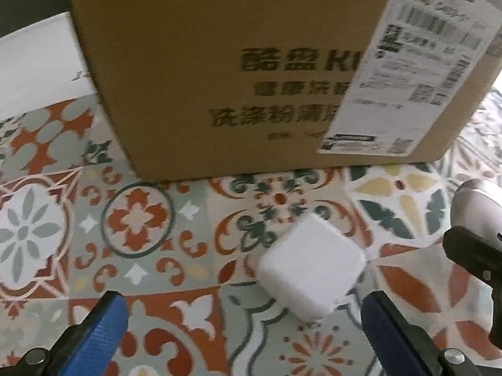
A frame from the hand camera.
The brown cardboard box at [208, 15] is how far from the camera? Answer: Approximately 3.8 in
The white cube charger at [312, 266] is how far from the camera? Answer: Approximately 5.5 in
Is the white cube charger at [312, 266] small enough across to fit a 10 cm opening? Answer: Yes
